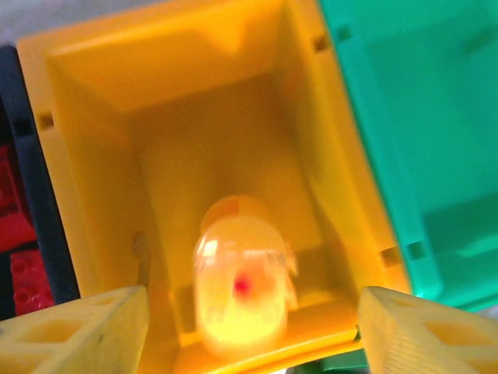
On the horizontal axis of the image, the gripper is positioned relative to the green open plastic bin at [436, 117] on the left.
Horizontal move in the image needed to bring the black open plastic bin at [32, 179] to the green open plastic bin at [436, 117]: right.
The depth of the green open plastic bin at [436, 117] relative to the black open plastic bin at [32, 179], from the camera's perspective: farther.
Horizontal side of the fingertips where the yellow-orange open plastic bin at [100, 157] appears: left
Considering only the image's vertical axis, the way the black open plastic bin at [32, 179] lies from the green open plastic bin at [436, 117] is down.
